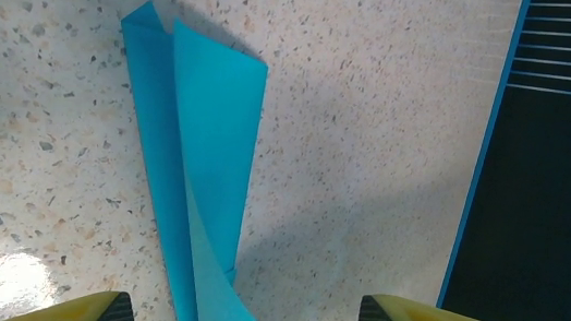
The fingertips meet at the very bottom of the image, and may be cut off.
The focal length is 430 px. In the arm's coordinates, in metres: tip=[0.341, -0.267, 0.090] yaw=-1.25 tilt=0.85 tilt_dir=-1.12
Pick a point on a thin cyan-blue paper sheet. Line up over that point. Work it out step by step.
Thin cyan-blue paper sheet: at (197, 88)
Going straight down, the gripper lands at: (68, 200)
Gap right in the picture ≈ 0.057 m
Gap up in the picture ≈ 0.029 m
Picture right, in the arm's axes = (cos(yaw), sin(yaw)) = (cos(-1.25), sin(-1.25)) = (0.315, -0.949)
Picture up, in the arm's axes = (-sin(yaw), cos(yaw)) = (0.949, 0.315)
Move = gap right × picture right + gap up × picture up = 0.057 × (0.315, -0.949) + 0.029 × (0.949, 0.315) = (0.045, -0.045) m
New position = tip + move = (0.341, -0.267) + (0.045, -0.045) = (0.386, -0.312) m
Distance to move = √(0.045² + (-0.045)²) = 0.064 m
Already lined up (within 0.02 m)? 0.064 ≥ 0.02, so no
